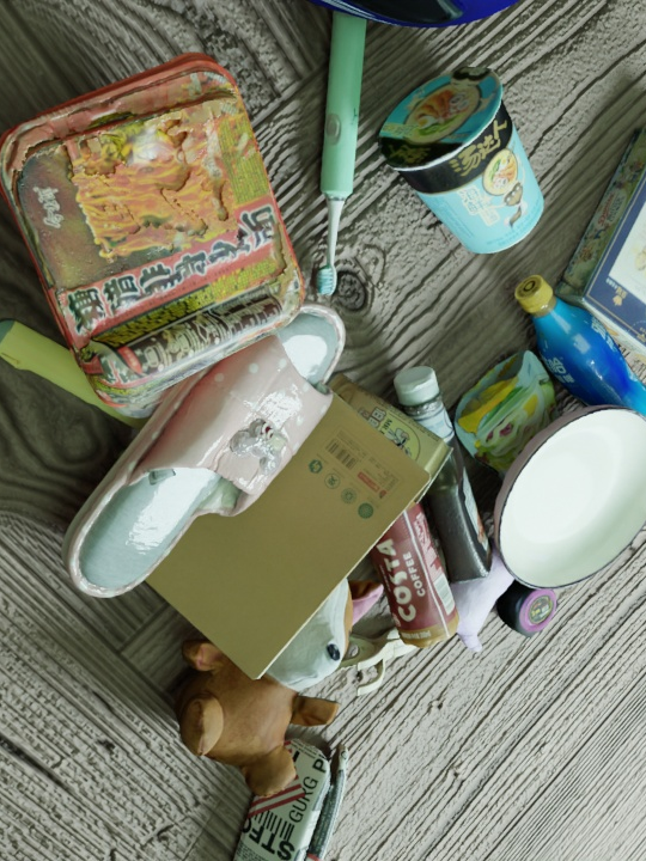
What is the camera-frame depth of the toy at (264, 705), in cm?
89.5
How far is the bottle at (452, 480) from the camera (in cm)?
96.1
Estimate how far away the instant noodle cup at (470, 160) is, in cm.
88.8
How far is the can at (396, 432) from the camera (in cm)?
89.2
